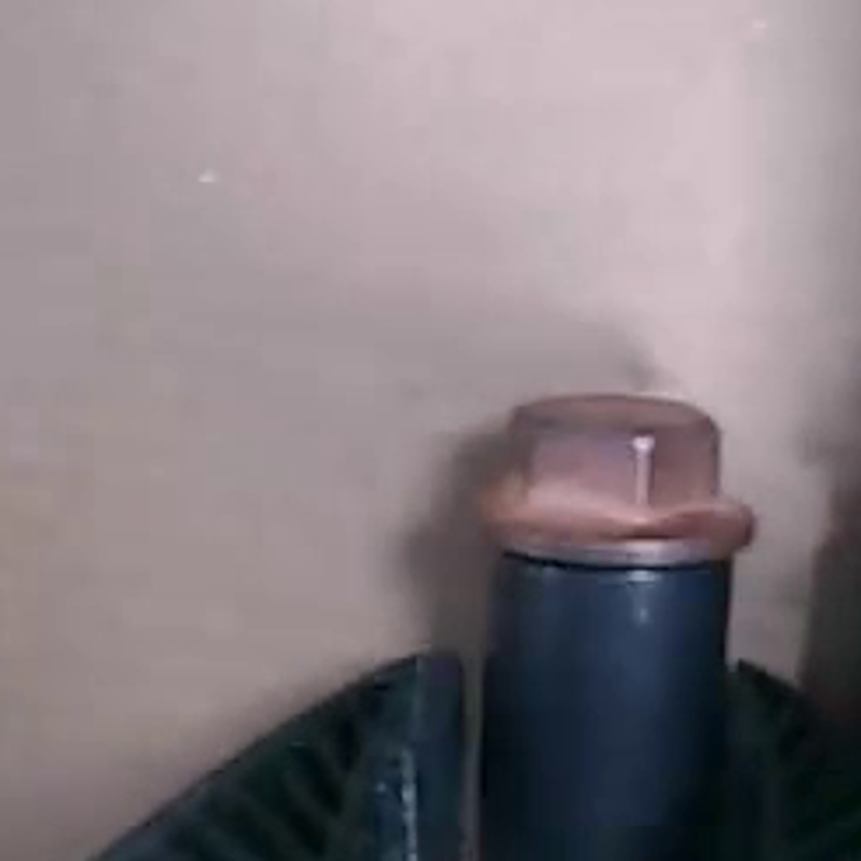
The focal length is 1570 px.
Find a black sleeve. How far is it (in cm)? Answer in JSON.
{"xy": [589, 859], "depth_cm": 11.9}
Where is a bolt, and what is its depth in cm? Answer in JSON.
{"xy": [610, 477], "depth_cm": 11.4}
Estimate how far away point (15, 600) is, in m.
0.136
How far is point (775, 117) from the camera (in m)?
0.124
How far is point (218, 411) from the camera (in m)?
0.132
